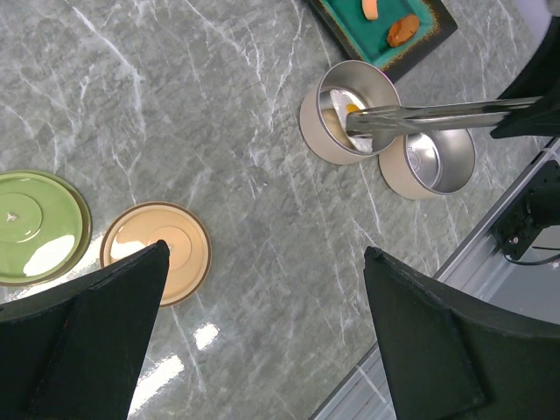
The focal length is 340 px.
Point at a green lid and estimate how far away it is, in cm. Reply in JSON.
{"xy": [41, 220], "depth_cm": 33.1}
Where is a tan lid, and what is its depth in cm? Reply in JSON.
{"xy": [146, 223], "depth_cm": 36.5}
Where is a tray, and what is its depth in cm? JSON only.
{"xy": [362, 37], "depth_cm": 47.8}
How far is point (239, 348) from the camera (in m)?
0.393
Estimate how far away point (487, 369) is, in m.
0.061
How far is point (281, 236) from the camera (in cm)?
42.2
